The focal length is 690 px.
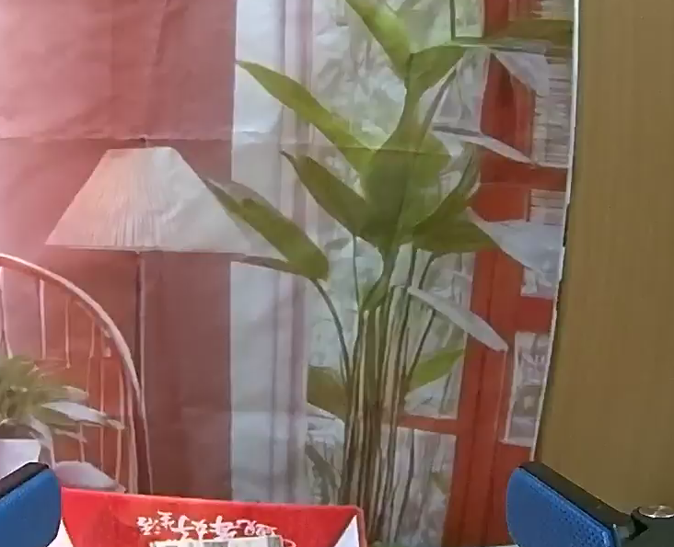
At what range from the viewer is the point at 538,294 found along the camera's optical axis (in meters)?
0.837

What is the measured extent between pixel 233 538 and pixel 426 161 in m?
0.472

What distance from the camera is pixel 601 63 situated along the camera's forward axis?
2.435 ft

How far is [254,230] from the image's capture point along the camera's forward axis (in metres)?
0.811

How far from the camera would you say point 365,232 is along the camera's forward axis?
816 mm

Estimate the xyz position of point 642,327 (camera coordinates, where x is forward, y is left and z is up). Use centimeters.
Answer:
(80.1, -38.3, -6.4)

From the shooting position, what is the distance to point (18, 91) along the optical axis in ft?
2.499

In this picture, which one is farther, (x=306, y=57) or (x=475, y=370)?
(x=475, y=370)

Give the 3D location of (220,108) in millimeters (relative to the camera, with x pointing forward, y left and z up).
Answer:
(778, 133, 192)

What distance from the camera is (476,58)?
2.535 feet

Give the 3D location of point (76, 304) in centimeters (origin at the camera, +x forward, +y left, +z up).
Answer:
(82.4, 32.6, -3.8)

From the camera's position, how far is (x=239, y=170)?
79.5 centimetres

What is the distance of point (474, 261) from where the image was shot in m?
0.827

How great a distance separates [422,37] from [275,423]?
50.9 cm

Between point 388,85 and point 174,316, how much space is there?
37.9 cm

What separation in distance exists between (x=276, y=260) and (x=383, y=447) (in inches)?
11.03

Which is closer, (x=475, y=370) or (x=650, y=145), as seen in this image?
(x=650, y=145)

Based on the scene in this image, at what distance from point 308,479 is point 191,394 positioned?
0.631ft

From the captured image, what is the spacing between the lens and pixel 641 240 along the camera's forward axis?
780 millimetres

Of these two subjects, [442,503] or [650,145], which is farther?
[442,503]

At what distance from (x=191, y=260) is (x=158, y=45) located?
10.30 inches
